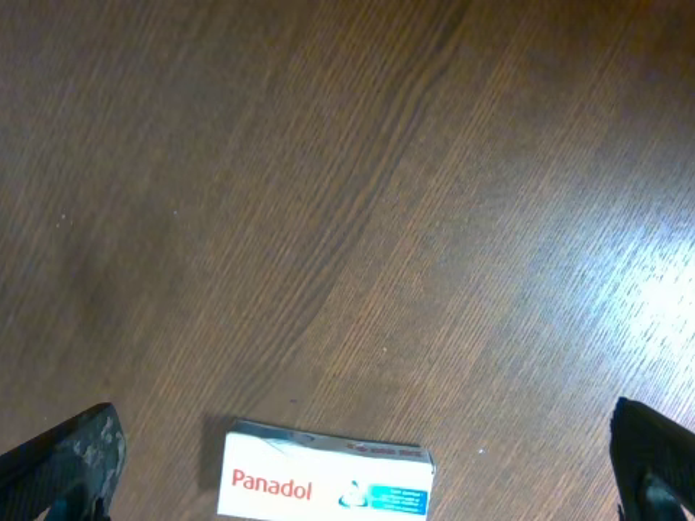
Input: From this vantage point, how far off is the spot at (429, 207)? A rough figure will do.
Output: 29cm.
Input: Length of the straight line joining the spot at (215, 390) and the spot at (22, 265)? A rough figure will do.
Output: 15cm.
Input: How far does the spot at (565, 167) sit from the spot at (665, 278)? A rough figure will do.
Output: 9cm.
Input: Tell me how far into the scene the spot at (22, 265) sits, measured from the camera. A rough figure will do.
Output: 30cm.
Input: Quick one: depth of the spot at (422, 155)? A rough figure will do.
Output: 29cm.
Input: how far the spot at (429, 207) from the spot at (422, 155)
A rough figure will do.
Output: 3cm.
